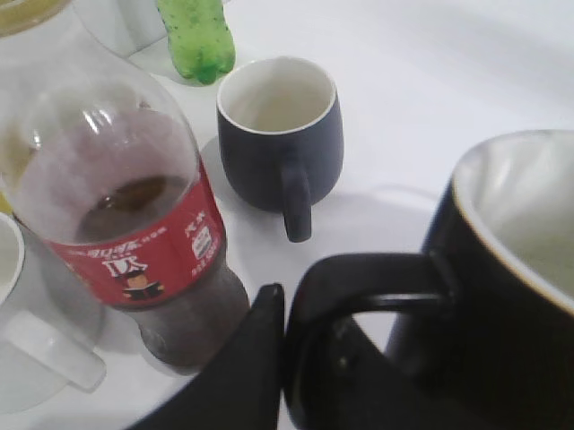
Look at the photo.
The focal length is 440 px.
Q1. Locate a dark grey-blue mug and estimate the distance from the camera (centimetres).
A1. (x=282, y=134), 25.7 centimetres

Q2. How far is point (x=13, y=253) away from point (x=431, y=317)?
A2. Roughly 23.7 centimetres.

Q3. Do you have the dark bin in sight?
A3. No.

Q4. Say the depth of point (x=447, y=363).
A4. Roughly 9.3 centimetres.

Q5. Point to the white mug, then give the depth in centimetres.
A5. (x=36, y=340), 20.8 centimetres

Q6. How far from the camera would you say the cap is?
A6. Not in view.

